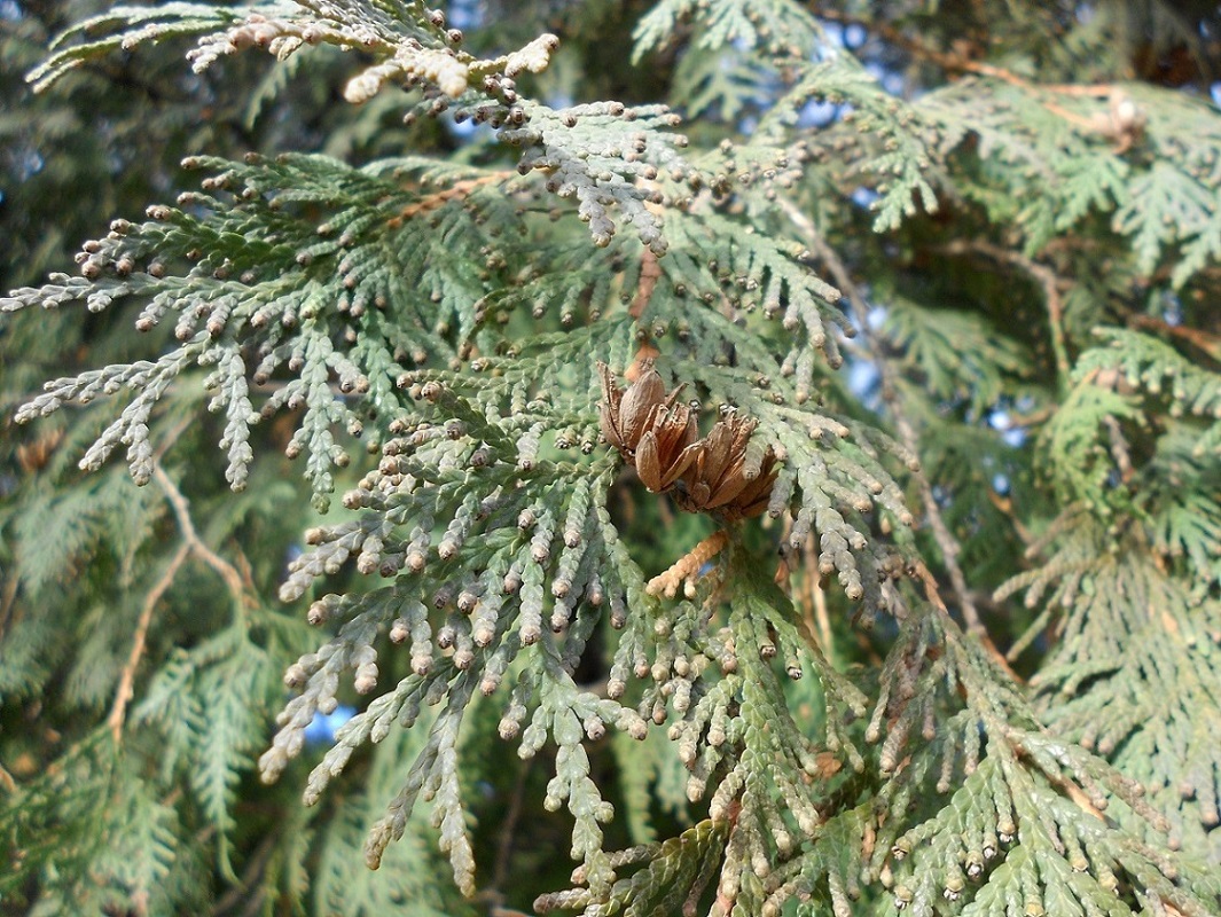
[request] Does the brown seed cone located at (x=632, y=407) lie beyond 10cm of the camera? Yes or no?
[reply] Yes
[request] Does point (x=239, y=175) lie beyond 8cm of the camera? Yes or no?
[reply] Yes
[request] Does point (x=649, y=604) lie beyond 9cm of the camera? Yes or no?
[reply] Yes
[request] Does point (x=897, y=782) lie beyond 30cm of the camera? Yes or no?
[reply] No
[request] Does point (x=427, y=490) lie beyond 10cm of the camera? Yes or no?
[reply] Yes
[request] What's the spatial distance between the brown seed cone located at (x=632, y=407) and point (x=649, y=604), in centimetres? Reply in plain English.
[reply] The straight-line distance between the brown seed cone located at (x=632, y=407) and point (x=649, y=604) is 2.5cm.
